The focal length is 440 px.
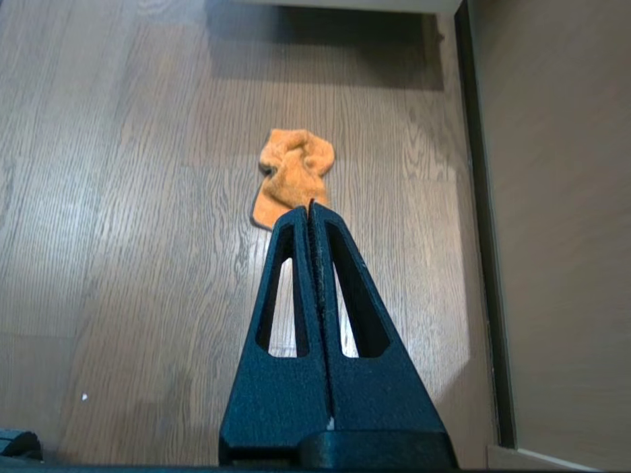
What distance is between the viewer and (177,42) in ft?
2.636

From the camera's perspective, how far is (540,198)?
590 millimetres

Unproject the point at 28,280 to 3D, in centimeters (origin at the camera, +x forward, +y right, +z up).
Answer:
(63.2, -45.2, -7.0)

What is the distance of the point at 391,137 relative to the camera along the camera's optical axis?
31.37 inches

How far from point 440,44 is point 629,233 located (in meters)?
0.582

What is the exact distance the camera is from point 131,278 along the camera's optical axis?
2.145ft

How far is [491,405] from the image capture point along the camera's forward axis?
667 millimetres

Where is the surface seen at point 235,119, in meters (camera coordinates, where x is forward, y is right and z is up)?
(0.766, -0.147, 0.212)

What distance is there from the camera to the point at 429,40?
0.885 m

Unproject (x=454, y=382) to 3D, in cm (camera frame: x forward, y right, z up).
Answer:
(67.2, 20.7, -22.0)

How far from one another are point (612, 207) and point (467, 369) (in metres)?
0.321

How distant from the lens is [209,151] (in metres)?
0.740

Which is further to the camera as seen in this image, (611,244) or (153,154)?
(153,154)

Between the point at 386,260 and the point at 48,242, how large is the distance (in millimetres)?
549

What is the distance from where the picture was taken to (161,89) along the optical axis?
76.7 centimetres

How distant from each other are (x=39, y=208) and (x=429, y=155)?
0.677 meters

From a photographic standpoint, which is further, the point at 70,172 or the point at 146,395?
the point at 70,172

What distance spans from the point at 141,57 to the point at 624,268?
80.4cm

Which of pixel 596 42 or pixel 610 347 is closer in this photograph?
pixel 610 347

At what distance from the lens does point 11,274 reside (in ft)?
2.070

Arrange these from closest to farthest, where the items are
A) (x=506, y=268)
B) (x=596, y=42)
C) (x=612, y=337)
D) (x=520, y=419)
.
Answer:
(x=612, y=337) → (x=596, y=42) → (x=520, y=419) → (x=506, y=268)

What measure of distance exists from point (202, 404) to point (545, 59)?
668mm

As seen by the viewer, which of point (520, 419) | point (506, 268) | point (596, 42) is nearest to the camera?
point (596, 42)
